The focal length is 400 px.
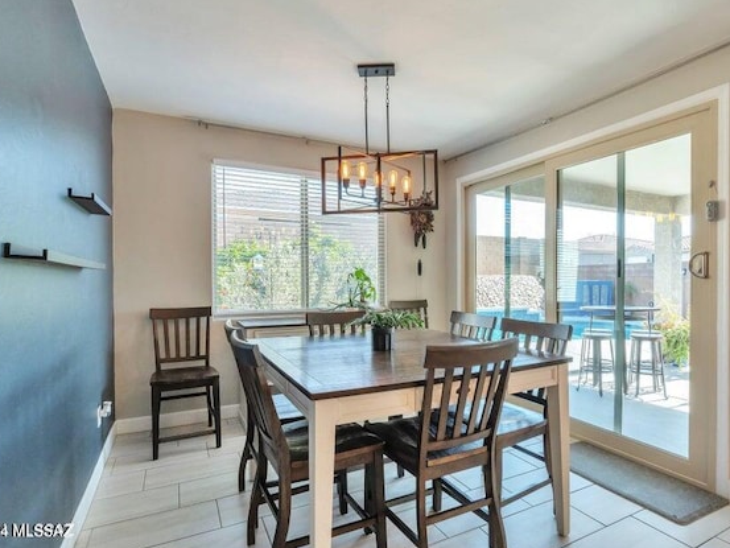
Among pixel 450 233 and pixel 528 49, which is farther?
pixel 450 233

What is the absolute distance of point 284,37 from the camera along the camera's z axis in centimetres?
236

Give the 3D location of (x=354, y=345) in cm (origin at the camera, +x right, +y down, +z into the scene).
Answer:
(-6, 44, 250)

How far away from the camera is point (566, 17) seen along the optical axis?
2100 millimetres

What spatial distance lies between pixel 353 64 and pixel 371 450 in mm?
2300

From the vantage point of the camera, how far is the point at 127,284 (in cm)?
344

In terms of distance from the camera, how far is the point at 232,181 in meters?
3.85

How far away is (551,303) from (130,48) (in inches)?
142

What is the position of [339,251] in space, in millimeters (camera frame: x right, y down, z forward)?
(-260, -237, 4288)

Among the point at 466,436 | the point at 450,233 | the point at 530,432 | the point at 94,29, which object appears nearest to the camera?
the point at 466,436

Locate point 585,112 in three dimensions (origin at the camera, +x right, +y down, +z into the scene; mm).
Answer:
(1747, -1274, 3127)

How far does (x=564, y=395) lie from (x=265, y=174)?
3.20m

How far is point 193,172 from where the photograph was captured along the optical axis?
367cm

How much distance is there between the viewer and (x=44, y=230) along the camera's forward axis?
5.41 feet

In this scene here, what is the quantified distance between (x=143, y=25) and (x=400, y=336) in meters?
2.42

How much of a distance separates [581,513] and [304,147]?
12.1 feet

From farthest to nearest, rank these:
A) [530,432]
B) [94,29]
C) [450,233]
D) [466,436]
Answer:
1. [450,233]
2. [94,29]
3. [530,432]
4. [466,436]

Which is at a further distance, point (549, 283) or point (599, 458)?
point (549, 283)

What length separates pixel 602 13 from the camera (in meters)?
2.06

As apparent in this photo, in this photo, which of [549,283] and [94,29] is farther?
[549,283]

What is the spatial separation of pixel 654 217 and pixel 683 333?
2.64ft

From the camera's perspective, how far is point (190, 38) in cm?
239

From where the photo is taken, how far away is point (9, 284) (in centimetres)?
132
